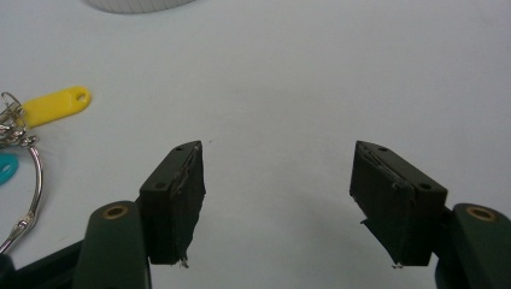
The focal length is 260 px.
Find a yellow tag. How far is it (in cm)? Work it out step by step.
Pixel: (64, 102)
Endpoints: (24, 116), (89, 95)
Apparent span = √((89 - 24)² + (116 - 95)²) = 68 px
Real span ≈ 4.3 cm
Distance = focal length × real span / apparent span = 260 × 4.3 / 68 = 16.4 cm
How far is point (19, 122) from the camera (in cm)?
16.6
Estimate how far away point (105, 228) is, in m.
0.061
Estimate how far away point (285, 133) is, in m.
0.155
